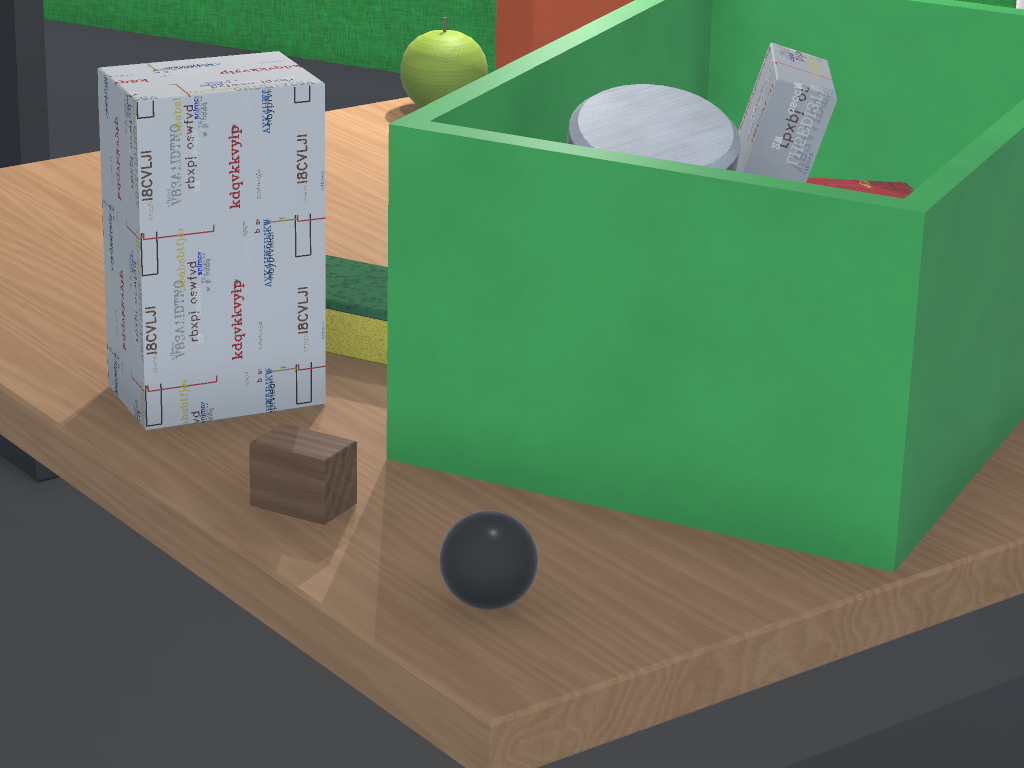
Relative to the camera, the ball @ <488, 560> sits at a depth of 1.12 m.
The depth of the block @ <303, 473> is 1.22 m.
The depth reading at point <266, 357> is 1.33 m.
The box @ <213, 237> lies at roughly 1.30 m from the camera.
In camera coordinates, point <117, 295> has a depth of 1.33 m.
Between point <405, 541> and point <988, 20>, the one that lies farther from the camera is point <988, 20>.
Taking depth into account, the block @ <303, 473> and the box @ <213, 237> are 0.15 m apart.
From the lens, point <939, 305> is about 1.17 m away.
